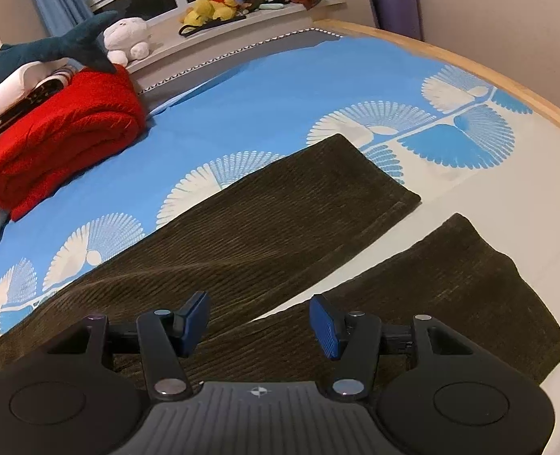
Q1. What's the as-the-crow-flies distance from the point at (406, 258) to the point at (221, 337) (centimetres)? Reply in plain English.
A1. In the real scene, the point at (406, 258) and the point at (221, 337) are separated by 24.2 centimetres, point to point.

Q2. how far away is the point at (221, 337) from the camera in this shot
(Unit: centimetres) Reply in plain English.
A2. The camera's distance to the point at (221, 337) comes out to 32.9 centimetres.

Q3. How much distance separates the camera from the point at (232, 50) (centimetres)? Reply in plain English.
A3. The depth of the point at (232, 50) is 115.8 centimetres.

